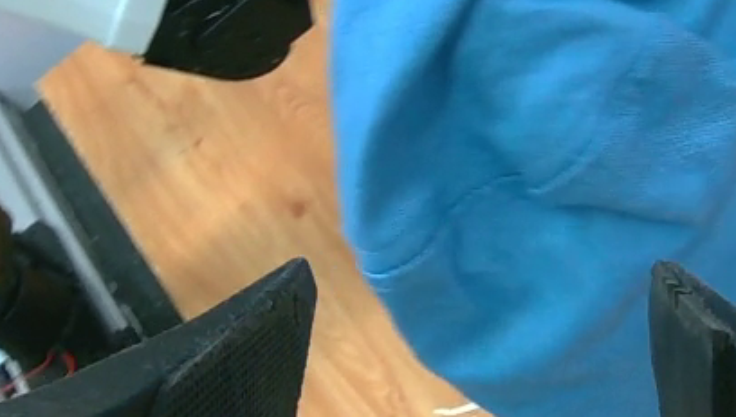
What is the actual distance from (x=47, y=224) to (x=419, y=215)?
60.3 cm

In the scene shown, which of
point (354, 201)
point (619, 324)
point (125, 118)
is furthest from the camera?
point (125, 118)

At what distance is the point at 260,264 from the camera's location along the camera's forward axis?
60.7 centimetres

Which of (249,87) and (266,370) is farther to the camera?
(249,87)

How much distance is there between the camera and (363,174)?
17.2 cm

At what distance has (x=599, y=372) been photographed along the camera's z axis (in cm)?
21.2

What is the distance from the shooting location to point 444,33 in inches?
6.29

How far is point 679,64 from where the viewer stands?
166 mm

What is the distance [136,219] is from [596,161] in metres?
0.566

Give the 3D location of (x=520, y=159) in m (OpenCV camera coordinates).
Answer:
(0.035, -0.011, 0.175)

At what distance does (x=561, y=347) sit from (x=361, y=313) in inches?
14.05

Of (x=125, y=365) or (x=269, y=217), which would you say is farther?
(x=269, y=217)

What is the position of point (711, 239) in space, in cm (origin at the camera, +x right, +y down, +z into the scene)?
(9.1, 0.8, 19.4)

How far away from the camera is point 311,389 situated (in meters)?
0.542

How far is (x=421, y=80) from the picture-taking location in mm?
165

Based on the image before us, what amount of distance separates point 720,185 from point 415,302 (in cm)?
8.2

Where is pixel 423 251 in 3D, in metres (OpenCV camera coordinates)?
(0.014, 0.010, 0.186)

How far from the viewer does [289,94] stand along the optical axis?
2.215 ft

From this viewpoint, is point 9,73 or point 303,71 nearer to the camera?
point 303,71

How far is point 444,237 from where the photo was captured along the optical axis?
188 mm

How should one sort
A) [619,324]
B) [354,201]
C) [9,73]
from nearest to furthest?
[354,201] → [619,324] → [9,73]

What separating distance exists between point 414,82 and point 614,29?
44 mm

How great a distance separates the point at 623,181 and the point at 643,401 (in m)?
0.087
